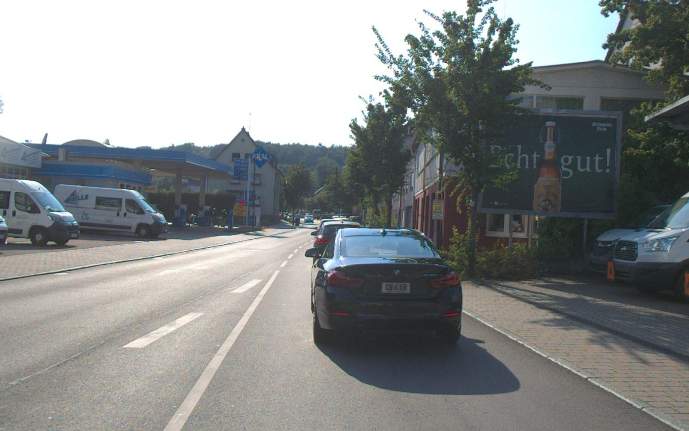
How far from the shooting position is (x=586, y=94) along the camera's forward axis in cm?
2515

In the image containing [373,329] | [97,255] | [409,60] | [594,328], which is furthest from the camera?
[97,255]

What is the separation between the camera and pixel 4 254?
851 inches

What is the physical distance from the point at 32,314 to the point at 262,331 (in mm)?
3790

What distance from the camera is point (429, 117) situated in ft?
58.8

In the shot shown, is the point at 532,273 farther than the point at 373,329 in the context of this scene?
Yes

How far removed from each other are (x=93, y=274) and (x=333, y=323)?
11.6m

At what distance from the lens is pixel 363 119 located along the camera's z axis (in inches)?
1452

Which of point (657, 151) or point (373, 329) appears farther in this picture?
point (657, 151)

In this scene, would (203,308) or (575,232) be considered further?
(575,232)

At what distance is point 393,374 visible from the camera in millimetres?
7078

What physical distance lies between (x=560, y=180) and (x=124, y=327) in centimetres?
1357

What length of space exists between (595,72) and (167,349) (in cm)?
2157

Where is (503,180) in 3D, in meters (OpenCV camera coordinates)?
(4.42, -0.93, 19.29)

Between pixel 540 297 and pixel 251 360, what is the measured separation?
319 inches

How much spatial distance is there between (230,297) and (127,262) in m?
9.70

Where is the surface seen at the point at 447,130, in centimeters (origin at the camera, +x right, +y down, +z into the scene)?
(252, -198, 1691)

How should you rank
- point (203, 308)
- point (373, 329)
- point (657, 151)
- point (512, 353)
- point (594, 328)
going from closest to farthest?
point (373, 329) → point (512, 353) → point (594, 328) → point (203, 308) → point (657, 151)

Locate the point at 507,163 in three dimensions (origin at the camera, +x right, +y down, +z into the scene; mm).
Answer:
(4547, -1374, 19244)

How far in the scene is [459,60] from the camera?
17.7 m

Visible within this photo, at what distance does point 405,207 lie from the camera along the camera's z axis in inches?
2234

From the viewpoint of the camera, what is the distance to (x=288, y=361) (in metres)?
7.25

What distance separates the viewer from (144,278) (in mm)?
16492
